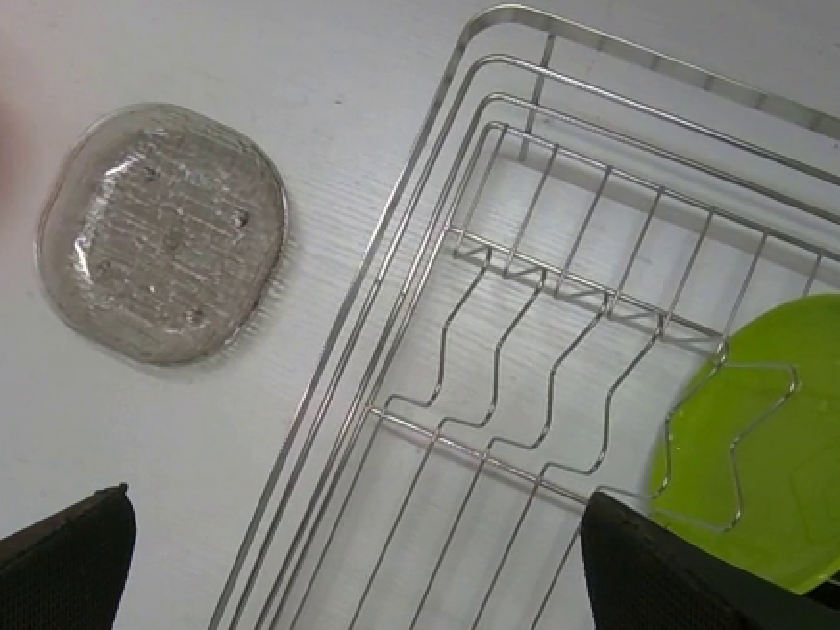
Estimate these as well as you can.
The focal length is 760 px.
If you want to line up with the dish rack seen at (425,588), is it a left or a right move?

right

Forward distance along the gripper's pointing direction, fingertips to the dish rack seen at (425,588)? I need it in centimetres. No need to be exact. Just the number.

12

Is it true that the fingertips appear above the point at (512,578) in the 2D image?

yes

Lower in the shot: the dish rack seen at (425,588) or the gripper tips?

the dish rack seen at (425,588)

